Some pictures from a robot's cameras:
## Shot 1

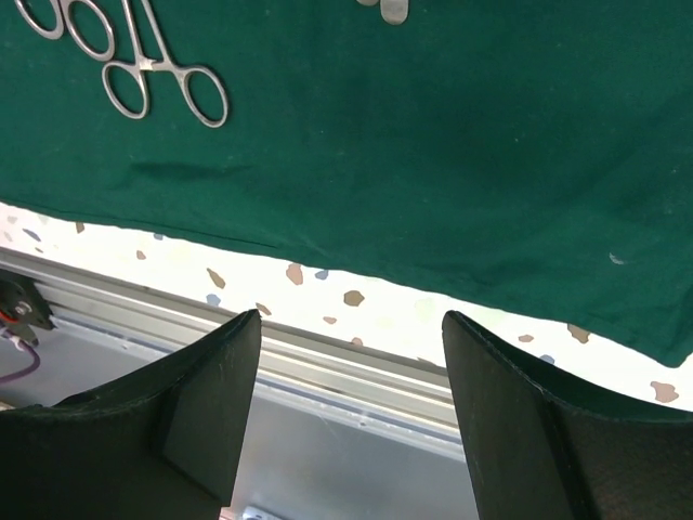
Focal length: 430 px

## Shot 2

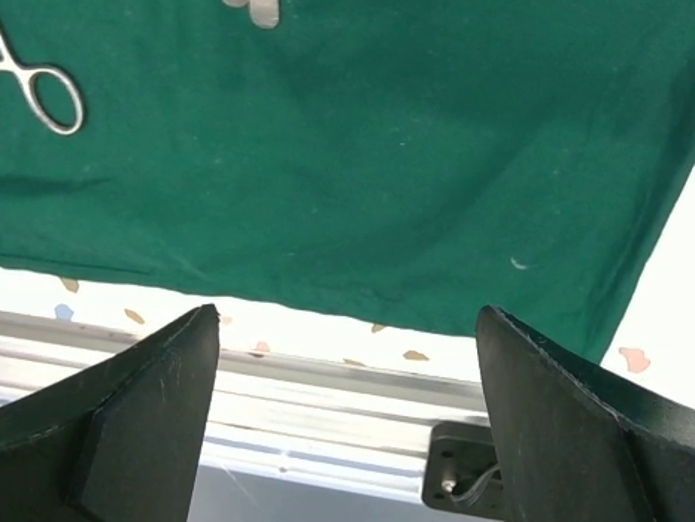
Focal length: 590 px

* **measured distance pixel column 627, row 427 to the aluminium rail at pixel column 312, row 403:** 268 mm
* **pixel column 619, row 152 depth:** 205 mm
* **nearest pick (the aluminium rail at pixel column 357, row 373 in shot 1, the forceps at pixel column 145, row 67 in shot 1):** the forceps
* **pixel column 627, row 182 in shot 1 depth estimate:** 163 mm
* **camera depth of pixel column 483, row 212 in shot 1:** 192 mm
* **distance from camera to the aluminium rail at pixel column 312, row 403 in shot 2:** 329 mm
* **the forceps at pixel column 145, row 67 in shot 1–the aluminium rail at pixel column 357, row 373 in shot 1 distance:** 232 mm
